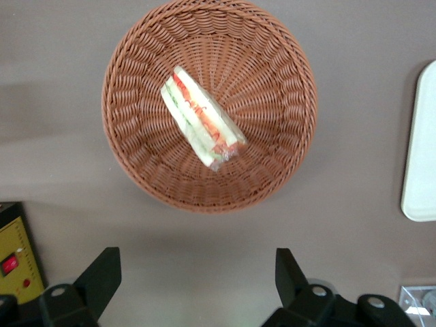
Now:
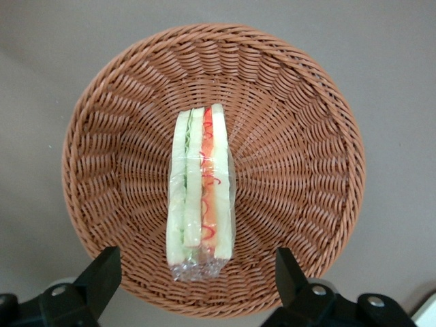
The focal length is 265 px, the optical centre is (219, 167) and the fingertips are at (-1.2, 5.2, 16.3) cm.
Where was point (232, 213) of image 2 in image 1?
[224, 118]
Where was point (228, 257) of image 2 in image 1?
[235, 141]
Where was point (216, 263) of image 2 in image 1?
[231, 148]
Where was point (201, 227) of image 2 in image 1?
[211, 136]
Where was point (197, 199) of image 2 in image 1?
[199, 125]
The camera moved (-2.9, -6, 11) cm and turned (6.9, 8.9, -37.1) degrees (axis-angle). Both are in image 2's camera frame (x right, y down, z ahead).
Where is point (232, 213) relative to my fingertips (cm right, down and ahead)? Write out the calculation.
Match in image 1: (224, 118)
Lens distortion: small
Without the rotation = (224, 118) rotated by (-6.9, -8.9, 37.1) degrees = (204, 148)
Shift in y = 148 - 213 = -65 px
Pixels from centre = 148 - 167 = -19 px
Depth = (focal length · move down - pixels from centre · move ahead) / shift = (265 · (-6) - (-19) · 11) / (-65) = (-1590 - (-209)) / (-65) = -1381 / (-65) = 21.2 cm
Right of the camera = (x - centre x) · depth / focal length = (232 - 219) · 21.2 / 265 = 1.0 cm
Down from the camera = (y - centre y) · depth / focal length = (213 - 167) · 21.2 / 265 = 3.7 cm
From the fingertips = (right, down, depth) - fingertips = (1.0, 3.7, 21.2) - (-1.2, 5.2, 16.3) = (2.2, -1.5, 4.9) cm
Between the fingers? no
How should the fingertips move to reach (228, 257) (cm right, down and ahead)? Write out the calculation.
Match in image 1: (235, 141)
Lens distortion: small
Without the rotation = (235, 141) rotated by (-6.9, -8.9, 37.1) degrees = (199, 173)
Shift in y = 173 - 257 = -84 px
Pixels from centre = 173 - 167 = 6 px
Depth = (focal length · move down - pixels from centre · move ahead) / shift = (265 · (-6) - 6 · 11) / (-84) = (-1590 - 66) / (-84) = -1656 / (-84) = 19.7 cm
Right of the camera = (x - centre x) · depth / focal length = (228 - 219) · 19.7 / 265 = 0.7 cm
Down from the camera = (y - centre y) · depth / focal length = (257 - 167) · 19.7 / 265 = 6.7 cm
From the fingertips = (right, down, depth) - fingertips = (0.7, 6.7, 19.7) - (-1.2, 5.2, 16.3) = (1.9, 1.5, 3.4) cm
Between the fingers? no
